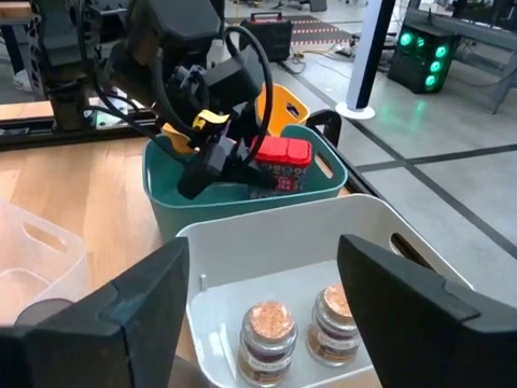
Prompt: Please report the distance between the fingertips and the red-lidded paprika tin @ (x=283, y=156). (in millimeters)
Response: 276 mm from the fingertips.

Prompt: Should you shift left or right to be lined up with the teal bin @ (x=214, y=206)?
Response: Left for the teal bin.

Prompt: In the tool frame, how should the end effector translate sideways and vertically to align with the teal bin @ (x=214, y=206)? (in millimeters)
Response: Shift 25 mm left and 66 mm down.

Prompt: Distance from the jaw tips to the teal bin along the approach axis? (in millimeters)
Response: Still 198 mm.

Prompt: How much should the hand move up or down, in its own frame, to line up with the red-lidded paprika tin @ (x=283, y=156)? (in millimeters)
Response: It's 38 mm down.

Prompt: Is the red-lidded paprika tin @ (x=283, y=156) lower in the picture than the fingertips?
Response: No.

